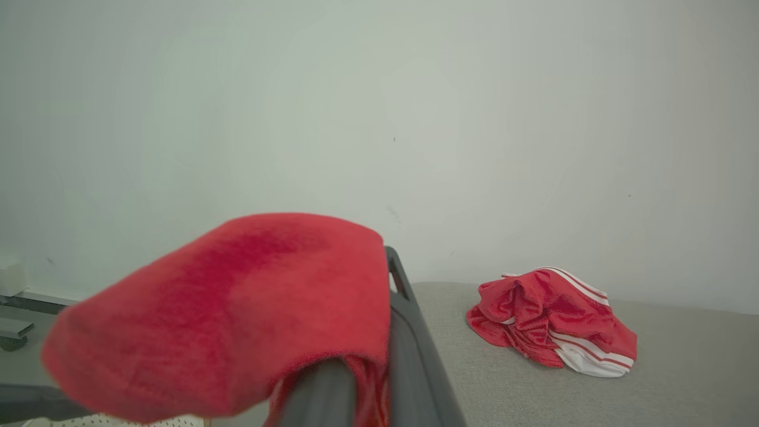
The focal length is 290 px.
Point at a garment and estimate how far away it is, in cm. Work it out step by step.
Location: (541, 313)
Opposite edges: (541, 363), (575, 277)
Span in the image = sqrt((575 - 541)^2 + (363 - 277)^2) = 92 px
Real span ≈ 11.7 cm
Distance from the camera = focal length * real span / span in the image = 290 * 11.7 / 92 = 36.9 cm
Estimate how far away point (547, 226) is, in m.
0.671
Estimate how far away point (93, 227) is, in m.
0.707
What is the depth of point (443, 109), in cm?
59.3
